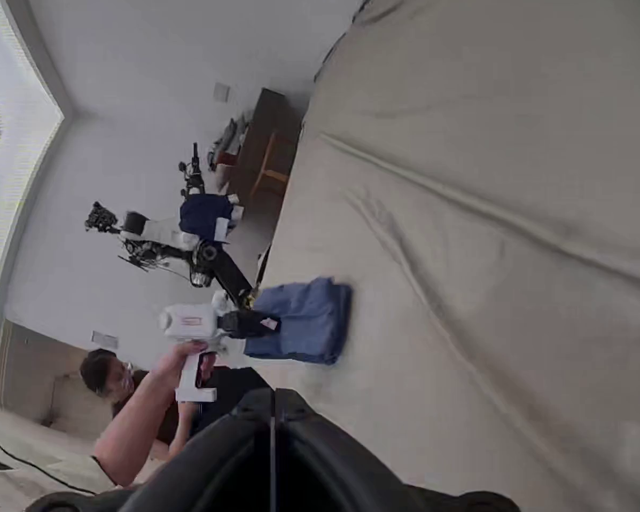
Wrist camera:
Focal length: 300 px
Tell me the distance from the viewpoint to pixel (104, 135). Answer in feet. I'd say 6.8 feet.
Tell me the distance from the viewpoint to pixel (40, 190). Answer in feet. I'd say 5.8 feet.
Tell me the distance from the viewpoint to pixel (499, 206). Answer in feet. I'd say 1.0 feet.
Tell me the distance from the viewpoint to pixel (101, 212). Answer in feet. I'd say 5.0 feet.
